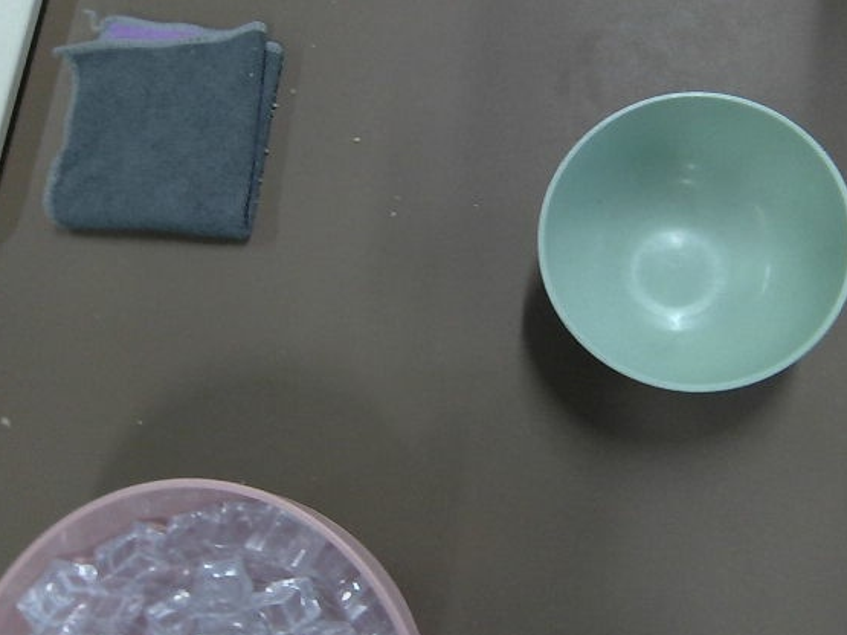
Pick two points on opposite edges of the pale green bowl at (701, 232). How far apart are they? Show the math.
Actual size ~ 13.4 cm
Edge pixels: (698, 93), (698, 391)
Size in pixels = 391 - 93 = 298 px
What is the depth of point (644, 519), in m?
0.346
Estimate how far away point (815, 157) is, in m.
0.308
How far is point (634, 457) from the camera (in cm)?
35.2
